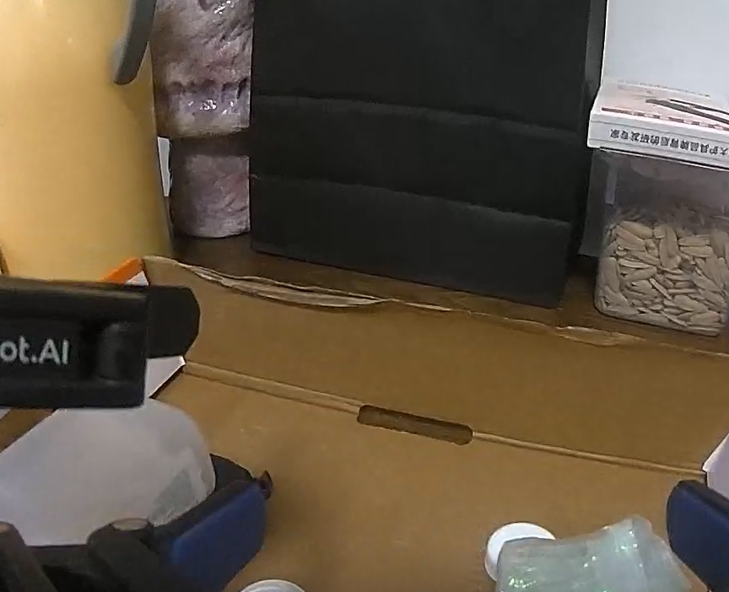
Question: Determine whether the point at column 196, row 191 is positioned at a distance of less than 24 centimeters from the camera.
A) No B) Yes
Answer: A) No

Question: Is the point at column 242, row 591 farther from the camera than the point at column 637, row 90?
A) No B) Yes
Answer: A) No

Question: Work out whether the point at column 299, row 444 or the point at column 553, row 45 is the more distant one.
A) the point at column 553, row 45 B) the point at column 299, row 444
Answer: A) the point at column 553, row 45

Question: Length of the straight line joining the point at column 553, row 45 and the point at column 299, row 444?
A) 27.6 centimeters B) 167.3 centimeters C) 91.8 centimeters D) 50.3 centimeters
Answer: A) 27.6 centimeters

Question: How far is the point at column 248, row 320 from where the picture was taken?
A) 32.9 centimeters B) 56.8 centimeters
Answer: A) 32.9 centimeters

